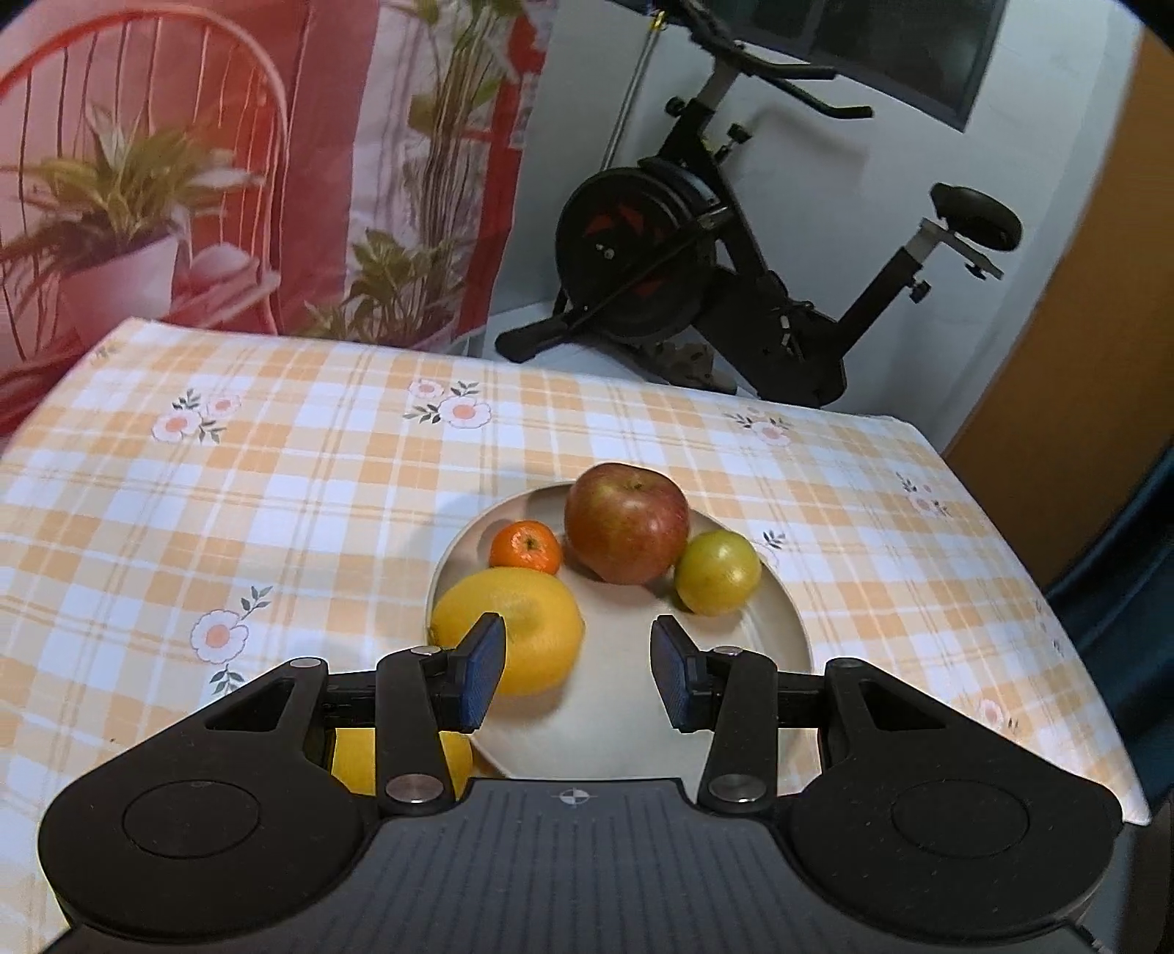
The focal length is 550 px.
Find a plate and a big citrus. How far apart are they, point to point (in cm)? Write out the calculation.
Plate: at (785, 624), depth ≈ 28.6 cm
Big citrus: at (525, 624), depth ≈ 21.3 cm
Offset across the image ≈ 13.9 cm
Depth offset = 28.6 − 21.3 = 7.3 cm
Straight-line distance = √(offset across the image² + depth offset²) = √(13.9² + 7.3²) = 15.7 cm
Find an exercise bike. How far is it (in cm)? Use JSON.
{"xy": [698, 257], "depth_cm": 117.7}
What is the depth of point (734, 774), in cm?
6.3
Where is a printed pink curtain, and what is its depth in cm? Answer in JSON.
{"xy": [257, 147], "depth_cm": 42.7}
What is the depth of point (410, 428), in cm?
36.1
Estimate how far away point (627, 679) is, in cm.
25.9
